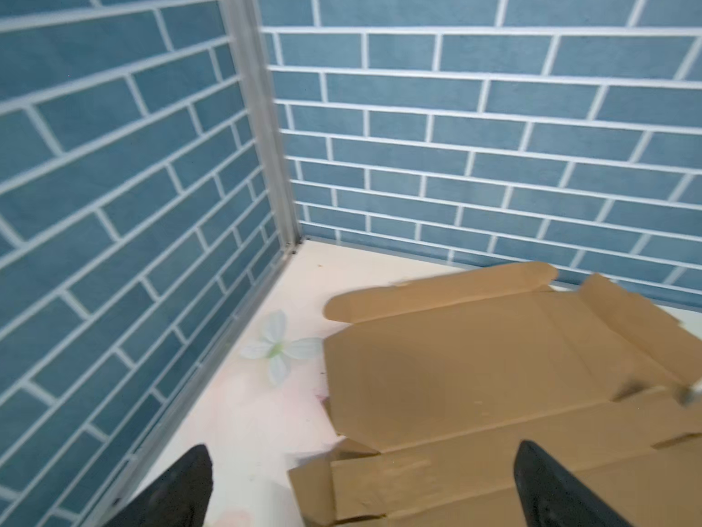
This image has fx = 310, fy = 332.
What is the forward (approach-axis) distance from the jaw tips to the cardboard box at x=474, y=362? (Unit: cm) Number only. 24.1
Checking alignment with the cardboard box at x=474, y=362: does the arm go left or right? right
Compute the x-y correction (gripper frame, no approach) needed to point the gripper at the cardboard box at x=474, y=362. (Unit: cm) 14.9 to the right, 17.6 down
